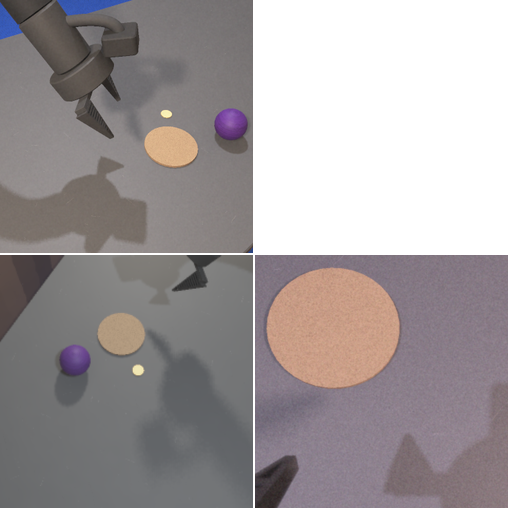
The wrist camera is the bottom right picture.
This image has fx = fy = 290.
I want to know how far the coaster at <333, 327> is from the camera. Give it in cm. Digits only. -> 20.8
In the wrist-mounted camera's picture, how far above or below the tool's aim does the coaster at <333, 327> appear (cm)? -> up by 1.9
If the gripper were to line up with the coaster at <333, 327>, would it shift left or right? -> left
